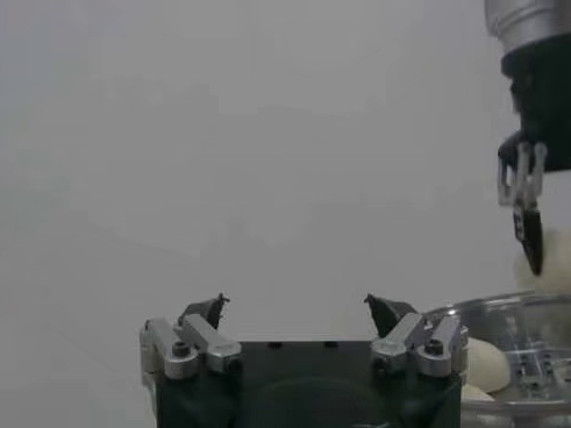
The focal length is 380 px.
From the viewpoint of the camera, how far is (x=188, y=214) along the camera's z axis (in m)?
0.63

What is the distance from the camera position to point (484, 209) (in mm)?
734

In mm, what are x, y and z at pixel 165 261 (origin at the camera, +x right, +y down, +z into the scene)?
(-197, 77, 622)

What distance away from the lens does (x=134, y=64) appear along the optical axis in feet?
2.03

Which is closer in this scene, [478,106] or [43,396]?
[43,396]

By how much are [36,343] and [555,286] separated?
2.272 ft

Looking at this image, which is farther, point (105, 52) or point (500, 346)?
point (105, 52)

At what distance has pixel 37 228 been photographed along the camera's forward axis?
592 millimetres

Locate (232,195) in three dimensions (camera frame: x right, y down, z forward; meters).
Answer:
(-0.090, -0.030, 0.644)

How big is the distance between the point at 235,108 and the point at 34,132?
1.053ft

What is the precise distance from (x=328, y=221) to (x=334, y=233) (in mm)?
23

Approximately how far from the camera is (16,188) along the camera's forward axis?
1.927ft

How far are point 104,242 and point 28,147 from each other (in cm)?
19.0

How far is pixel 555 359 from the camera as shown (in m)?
0.46

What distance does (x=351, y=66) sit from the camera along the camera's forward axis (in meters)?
0.69

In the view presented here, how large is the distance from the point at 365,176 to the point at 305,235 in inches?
5.99

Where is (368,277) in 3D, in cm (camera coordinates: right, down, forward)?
(14.5, 11.2, 67.9)

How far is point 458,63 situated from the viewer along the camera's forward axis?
2.376 ft

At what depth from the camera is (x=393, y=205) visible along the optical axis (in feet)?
2.29

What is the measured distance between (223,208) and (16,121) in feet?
1.15
